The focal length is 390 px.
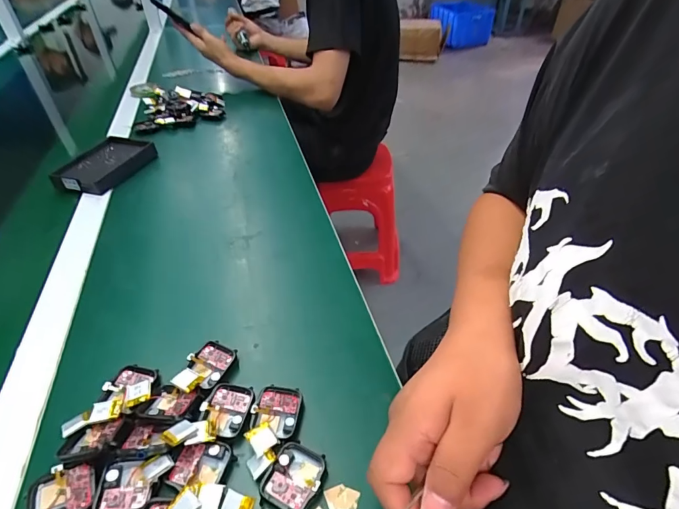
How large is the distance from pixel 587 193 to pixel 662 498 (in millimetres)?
161

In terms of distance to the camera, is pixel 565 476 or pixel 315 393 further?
pixel 315 393

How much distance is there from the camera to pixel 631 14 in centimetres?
22.8

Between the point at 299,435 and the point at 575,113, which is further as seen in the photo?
the point at 299,435

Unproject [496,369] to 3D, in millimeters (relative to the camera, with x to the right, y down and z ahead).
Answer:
(98, 72, 242)

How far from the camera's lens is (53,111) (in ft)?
4.997

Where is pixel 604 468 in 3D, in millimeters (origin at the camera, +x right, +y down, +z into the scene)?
(149, 120, 218)

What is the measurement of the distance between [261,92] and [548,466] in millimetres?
882

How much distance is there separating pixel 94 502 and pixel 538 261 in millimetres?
338

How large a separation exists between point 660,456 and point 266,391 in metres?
0.259

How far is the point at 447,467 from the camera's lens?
0.219 metres

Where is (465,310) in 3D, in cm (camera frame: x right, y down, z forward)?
(9.4, 4.2, 29.0)

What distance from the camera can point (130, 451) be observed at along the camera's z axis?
277 mm

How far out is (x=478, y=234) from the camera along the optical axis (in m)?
0.378

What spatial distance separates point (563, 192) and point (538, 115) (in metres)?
0.104

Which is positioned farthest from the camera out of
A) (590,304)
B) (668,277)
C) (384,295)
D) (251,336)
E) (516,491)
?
(384,295)

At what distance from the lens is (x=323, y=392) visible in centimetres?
33.2

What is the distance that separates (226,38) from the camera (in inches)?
49.04

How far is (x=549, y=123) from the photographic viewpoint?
29.6 centimetres

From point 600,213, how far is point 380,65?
89.1 centimetres

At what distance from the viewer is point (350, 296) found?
0.424 m

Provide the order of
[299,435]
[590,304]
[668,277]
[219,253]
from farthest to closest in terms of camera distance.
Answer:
[219,253] > [299,435] > [590,304] > [668,277]

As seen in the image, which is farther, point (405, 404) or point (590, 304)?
point (405, 404)
